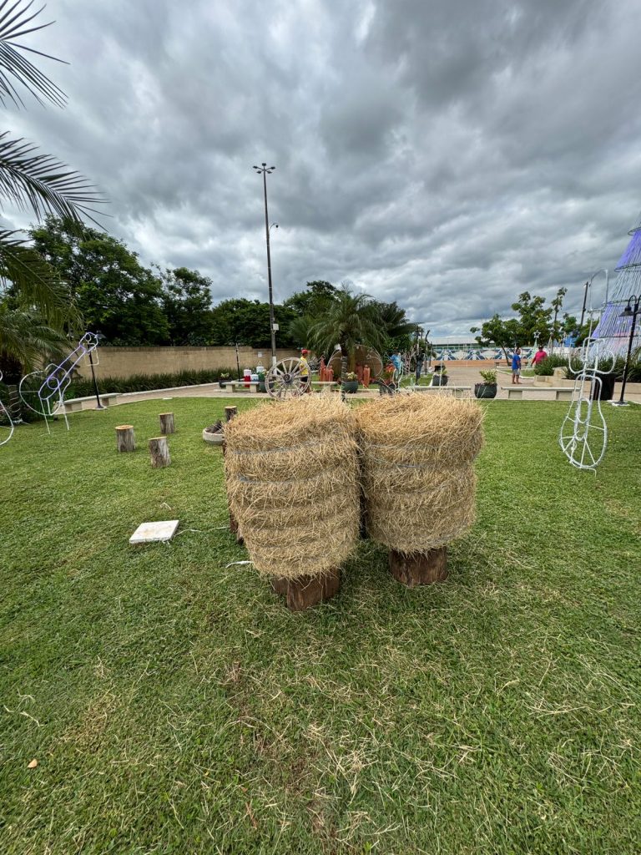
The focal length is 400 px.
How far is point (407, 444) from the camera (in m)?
2.447
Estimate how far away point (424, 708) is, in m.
2.276
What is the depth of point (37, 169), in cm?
347.5
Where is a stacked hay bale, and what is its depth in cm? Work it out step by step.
Pixel: (295, 492)
Opposite edges: (286, 401), (305, 606)
Size in the image = √((305 - 286)² + (606 - 401)²) = 206 px
True size ≈ 124.7 cm
Depth = focal length × true size / size in the image = 400 × 124.7 / 206 = 242.1 cm
